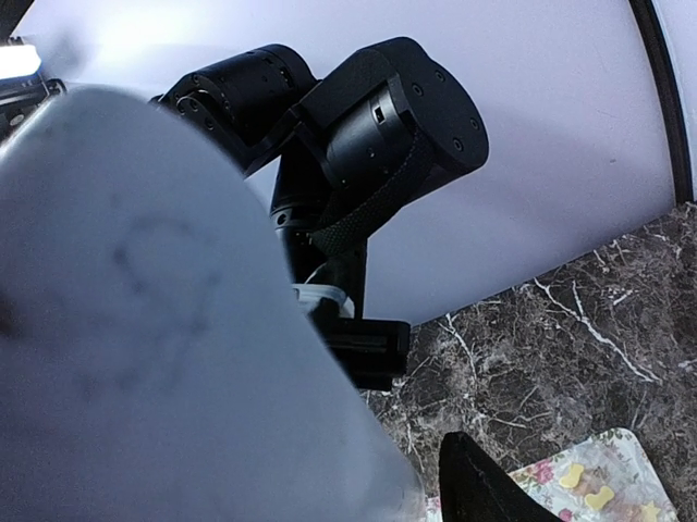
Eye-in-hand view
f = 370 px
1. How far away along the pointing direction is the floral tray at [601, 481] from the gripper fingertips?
7.5 cm.
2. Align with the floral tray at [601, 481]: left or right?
Right.
